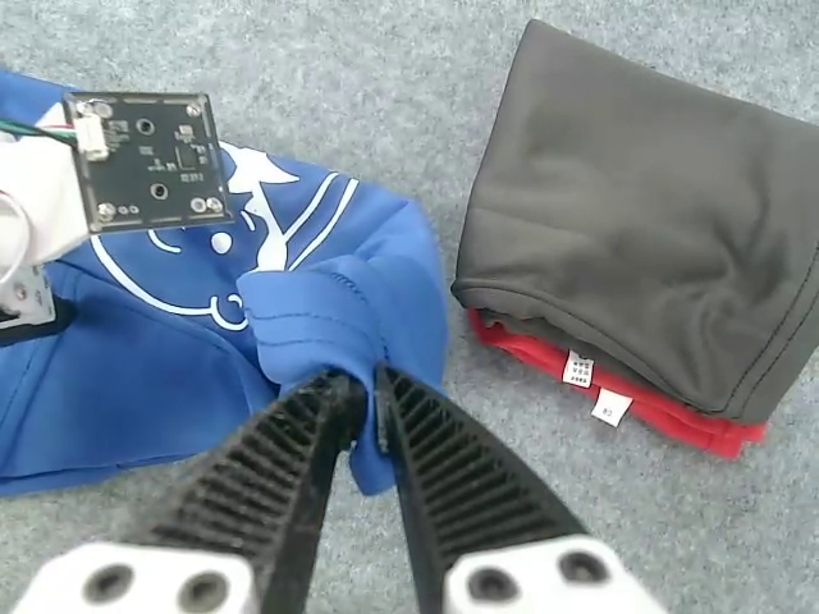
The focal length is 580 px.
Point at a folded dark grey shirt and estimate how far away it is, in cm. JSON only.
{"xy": [639, 229], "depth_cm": 26.2}
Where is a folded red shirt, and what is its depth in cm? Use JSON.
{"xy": [666, 416], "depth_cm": 28.7}
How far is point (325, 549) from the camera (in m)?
0.28
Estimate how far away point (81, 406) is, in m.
0.25
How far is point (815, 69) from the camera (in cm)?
33.0
